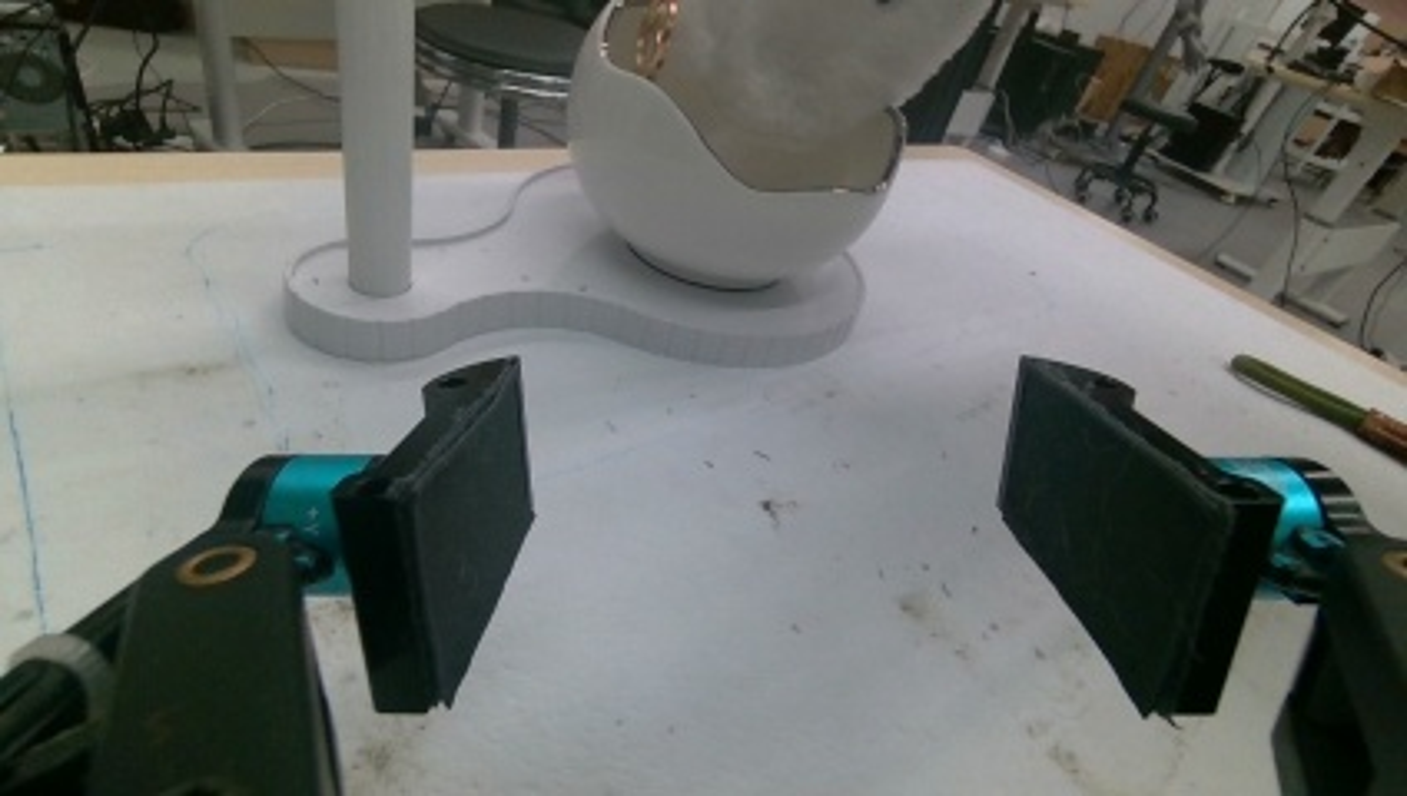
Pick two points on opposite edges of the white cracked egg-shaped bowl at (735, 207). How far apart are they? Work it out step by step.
True span ≈ 12.4 cm
Edge pixels: (569, 105), (867, 227)
Span in pixels = √((867 − 569)² + (227 − 105)²) = 322 px
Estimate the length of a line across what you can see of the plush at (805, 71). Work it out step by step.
True span ≈ 9.7 cm
Edge pixels: (668, 71), (934, 71)
Span in pixels = 934 − 668 = 266 px
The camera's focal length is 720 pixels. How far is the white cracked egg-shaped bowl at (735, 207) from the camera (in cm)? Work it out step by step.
Distance from the camera = focal length × true span ÷ span in pixels = 720 × 12.4 ÷ 322 = 27.7 cm
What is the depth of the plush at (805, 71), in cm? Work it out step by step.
Distance from the camera = focal length × true span ÷ span in pixels = 720 × 9.7 ÷ 266 = 26.3 cm
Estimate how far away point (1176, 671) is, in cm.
7.4
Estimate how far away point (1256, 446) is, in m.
0.35
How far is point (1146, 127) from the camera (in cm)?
350.4
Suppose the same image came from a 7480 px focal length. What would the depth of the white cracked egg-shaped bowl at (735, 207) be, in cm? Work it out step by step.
Distance from the camera = focal length × true span ÷ span in pixels = 7480 × 12.4 ÷ 322 = 288.0 cm
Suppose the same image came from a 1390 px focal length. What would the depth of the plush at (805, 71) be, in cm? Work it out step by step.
Distance from the camera = focal length × true span ÷ span in pixels = 1390 × 9.7 ÷ 266 = 50.7 cm
